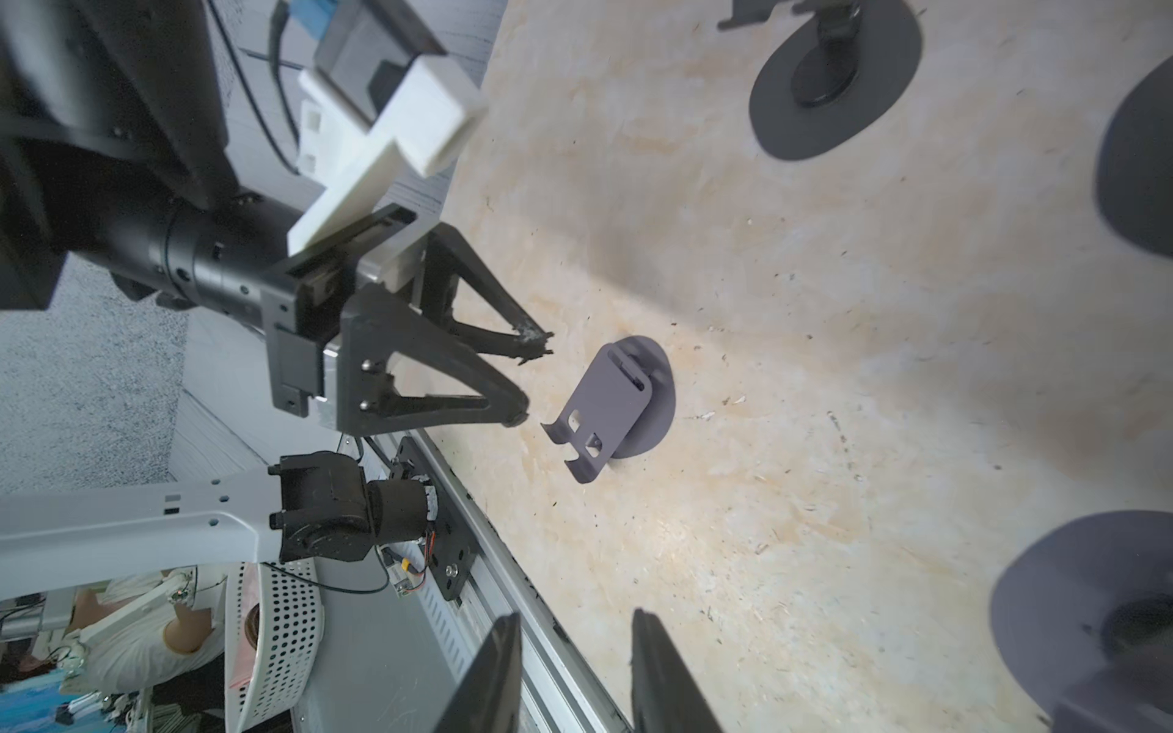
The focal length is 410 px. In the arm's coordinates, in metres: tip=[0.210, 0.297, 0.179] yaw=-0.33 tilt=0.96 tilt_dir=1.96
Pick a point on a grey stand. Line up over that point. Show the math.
Grey stand: at (621, 405)
Spot straight below the gripper: (800, 546)
Gap right in the image ≈ -0.099 m
Gap up in the image ≈ 0.076 m
Image right, in the arm's axes = (cos(yaw), sin(yaw)) = (cos(-0.33), sin(-0.33)) = (0.946, -0.324)
Image up, in the arm's axes = (-sin(yaw), cos(yaw)) = (0.324, 0.946)
Move = gap right · image right + gap up · image up = -0.099 · (0.946, -0.324) + 0.076 · (0.324, 0.946) = (-0.069, 0.104) m
New position = tip + move = (0.210, 0.297) + (-0.069, 0.104) = (0.141, 0.401) m
Length of the move = √((-0.069)² + 0.104²) = 0.125 m
Lined up before the move (within 0.02 m)? 0.125 ≥ 0.02, so no
